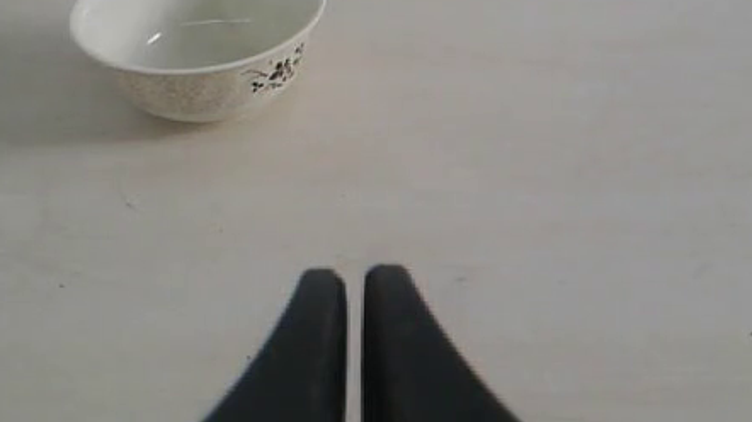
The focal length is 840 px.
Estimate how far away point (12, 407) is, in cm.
29.7
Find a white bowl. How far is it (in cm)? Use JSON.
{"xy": [199, 26], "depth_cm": 47.4}
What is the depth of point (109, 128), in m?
0.425
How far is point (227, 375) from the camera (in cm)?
30.5
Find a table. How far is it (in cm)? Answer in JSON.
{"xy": [632, 155], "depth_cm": 40.1}
